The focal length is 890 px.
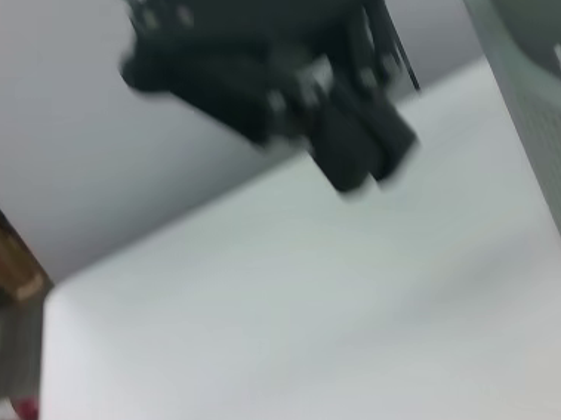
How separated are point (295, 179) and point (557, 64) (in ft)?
0.91

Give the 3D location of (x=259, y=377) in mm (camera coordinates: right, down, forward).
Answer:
(-13, 101, 541)

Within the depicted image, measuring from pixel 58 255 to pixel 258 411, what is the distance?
0.38m

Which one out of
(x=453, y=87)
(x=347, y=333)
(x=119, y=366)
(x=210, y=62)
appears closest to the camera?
(x=210, y=62)

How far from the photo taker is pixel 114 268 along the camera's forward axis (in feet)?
2.44

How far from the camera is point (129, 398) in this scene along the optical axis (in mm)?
584

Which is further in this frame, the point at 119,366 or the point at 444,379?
the point at 119,366

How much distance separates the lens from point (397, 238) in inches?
23.45

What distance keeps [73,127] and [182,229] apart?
0.456 feet

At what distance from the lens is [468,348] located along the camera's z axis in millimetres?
484

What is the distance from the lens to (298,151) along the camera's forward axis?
80.0 centimetres

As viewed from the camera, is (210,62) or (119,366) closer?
(210,62)

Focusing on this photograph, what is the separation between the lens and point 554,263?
508mm

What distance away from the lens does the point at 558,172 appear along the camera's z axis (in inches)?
16.66

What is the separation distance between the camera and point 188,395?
0.56m

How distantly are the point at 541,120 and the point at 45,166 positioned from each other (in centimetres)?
50.7

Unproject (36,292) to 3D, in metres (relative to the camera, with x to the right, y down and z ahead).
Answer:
(-0.673, 0.227, 2.463)

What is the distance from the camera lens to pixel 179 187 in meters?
0.82

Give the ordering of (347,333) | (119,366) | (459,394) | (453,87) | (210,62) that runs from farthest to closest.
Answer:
(453,87), (119,366), (347,333), (459,394), (210,62)

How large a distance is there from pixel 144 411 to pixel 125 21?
0.34 meters

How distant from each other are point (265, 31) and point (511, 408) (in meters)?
0.23

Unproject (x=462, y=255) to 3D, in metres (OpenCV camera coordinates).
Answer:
(0.111, 0.027, 0.551)
